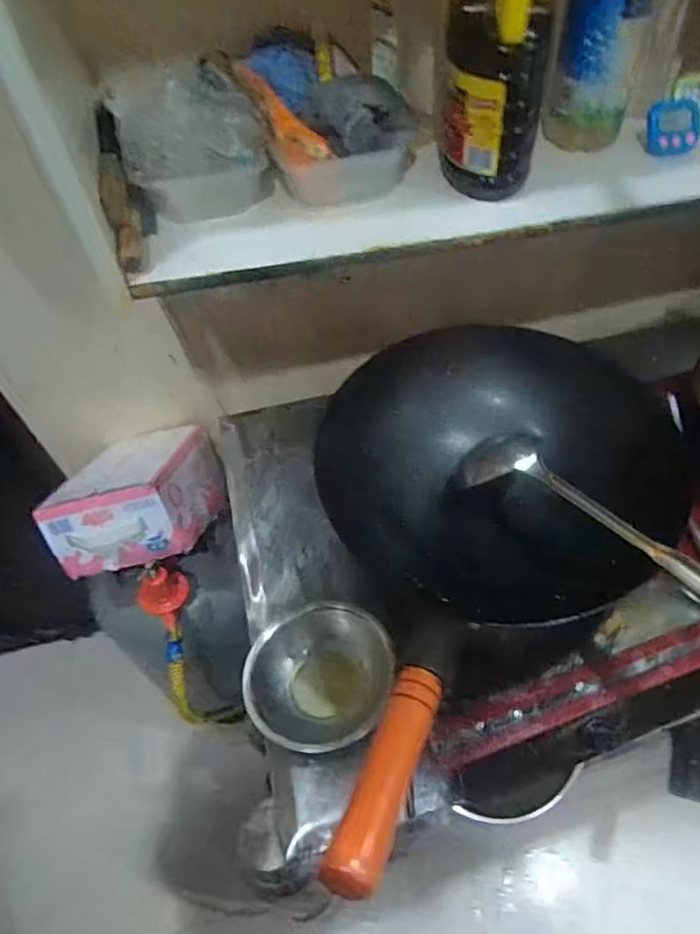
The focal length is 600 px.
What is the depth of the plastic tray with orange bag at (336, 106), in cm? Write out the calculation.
Edge pixels: (282, 27), (360, 203)
Physical span ≈ 21.5 cm
Apparent span = √((360 - 282)² + (203 - 27)²) = 193 px
Distance from the camera = focal length × physical span / apparent span = 600 × 21.5 / 193 = 66.8 cm
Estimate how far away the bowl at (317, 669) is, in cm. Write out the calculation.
Edge pixels: (241, 677), (393, 677)
Physical span ≈ 16.7 cm
Apparent span = 393 - 241 = 152 px
Distance from the camera = focal length × physical span / apparent span = 600 × 16.7 / 152 = 65.9 cm
